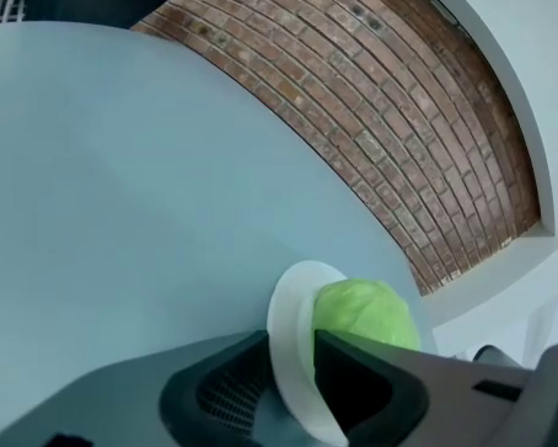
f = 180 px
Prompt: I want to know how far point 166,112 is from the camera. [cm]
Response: 18.8 centimeters.

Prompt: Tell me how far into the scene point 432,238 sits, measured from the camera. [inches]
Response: 23.7 inches.

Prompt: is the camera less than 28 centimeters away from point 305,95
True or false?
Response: False.

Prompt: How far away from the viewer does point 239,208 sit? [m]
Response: 0.166 meters.

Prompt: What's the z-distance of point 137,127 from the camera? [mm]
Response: 143 millimeters.

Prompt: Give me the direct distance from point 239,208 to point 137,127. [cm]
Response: 12.5 centimeters.

